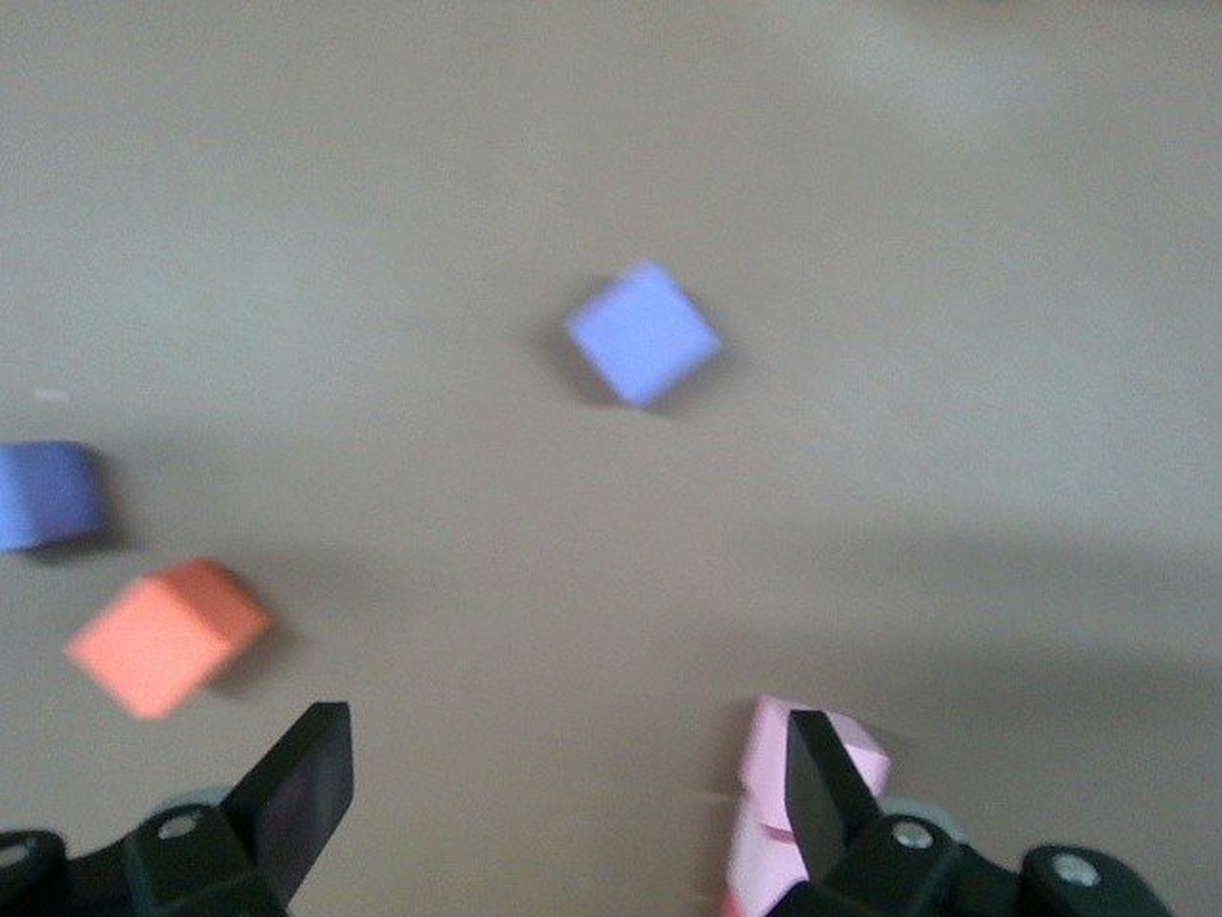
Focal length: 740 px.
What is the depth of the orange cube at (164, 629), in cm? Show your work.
Physical size ≈ 7.0 cm
Edge pixels: (126, 588), (211, 679)
Size in pixels = √((211 - 126)² + (679 - 588)²) = 125 px
Distance = focal length · physical size / size in pixels = 740 · 7.0 / 125 = 41.4 cm
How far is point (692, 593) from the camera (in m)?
0.489
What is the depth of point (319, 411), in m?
0.472
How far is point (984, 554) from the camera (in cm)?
49.6
